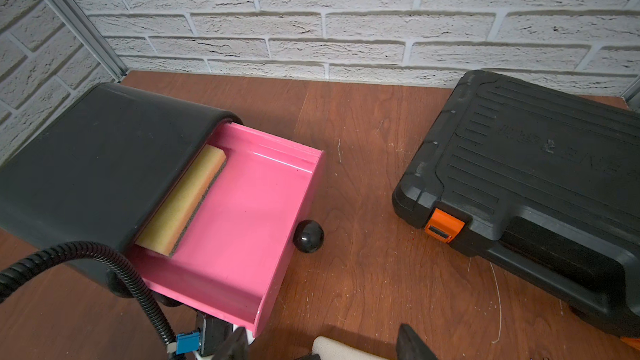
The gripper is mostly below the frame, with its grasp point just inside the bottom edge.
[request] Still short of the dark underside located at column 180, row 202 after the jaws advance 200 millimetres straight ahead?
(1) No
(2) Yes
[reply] 1
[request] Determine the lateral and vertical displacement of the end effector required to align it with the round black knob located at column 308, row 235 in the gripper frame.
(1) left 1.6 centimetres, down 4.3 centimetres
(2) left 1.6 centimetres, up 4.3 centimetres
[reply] 1
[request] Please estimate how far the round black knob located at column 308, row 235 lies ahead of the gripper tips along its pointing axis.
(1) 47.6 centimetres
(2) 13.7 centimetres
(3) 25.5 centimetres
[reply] 2
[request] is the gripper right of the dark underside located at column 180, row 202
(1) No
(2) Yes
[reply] 2
